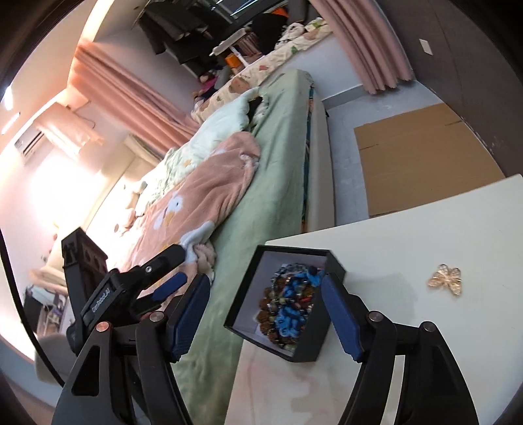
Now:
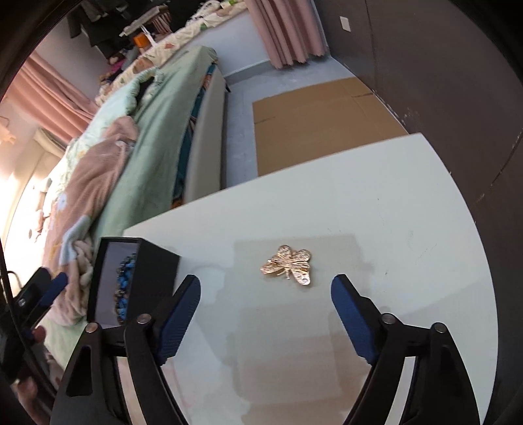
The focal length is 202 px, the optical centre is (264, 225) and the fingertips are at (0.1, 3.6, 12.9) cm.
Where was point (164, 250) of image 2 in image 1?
[339, 264]
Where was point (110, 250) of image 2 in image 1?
[263, 258]
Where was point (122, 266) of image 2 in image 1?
[277, 276]
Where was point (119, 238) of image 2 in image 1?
[283, 248]
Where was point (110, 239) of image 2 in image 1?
[269, 248]
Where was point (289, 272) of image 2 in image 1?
[447, 285]
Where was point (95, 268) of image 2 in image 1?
[248, 274]
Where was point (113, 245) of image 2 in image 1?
[267, 254]
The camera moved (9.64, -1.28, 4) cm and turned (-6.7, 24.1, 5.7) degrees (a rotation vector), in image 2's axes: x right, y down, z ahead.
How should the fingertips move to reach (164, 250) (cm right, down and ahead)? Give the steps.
In image 1: (339, 264)
Lens distortion: too large to triangulate
Depth by eye ≈ 18.8 cm
Right of the camera ≈ -10.3 cm
Down from the camera ≈ 2.6 cm
Offset = (right, down, depth) - fingertips = (-10.3, 2.6, 18.8) - (0.1, 3.6, 12.9) = (-10.4, -1.0, 5.9) cm
If I closed now, would that point be between the fingertips? no
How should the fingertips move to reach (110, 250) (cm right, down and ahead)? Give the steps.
In image 1: (263, 258)
Lens distortion: too large to triangulate
Depth by eye ≈ 20.6 cm
Right of the camera ≈ -20.2 cm
Down from the camera ≈ 3.3 cm
Offset = (right, down, depth) - fingertips = (-20.2, 3.3, 20.6) - (0.1, 3.6, 12.9) = (-20.3, -0.3, 7.7) cm
If I closed now, would that point be between the fingertips? no
